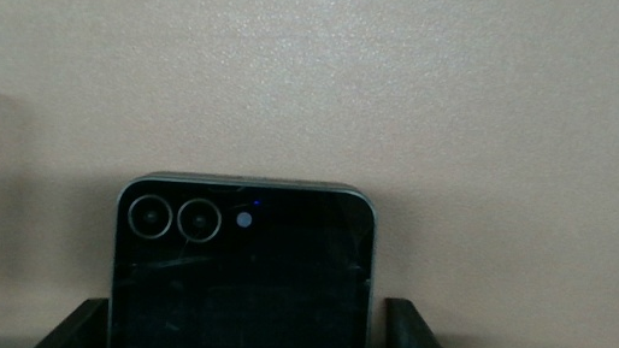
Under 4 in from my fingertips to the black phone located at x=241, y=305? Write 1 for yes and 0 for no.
1

